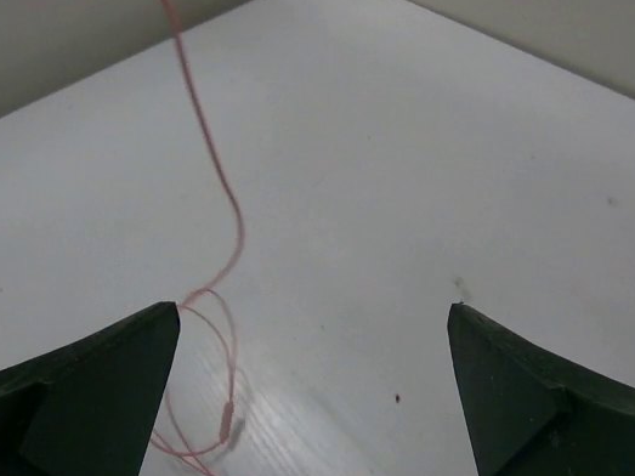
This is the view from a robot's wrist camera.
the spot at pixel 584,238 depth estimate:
39 centimetres
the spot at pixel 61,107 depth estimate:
60 centimetres
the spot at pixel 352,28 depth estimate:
64 centimetres
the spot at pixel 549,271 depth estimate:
38 centimetres
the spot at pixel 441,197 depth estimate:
44 centimetres
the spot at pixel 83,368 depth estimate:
9 centimetres
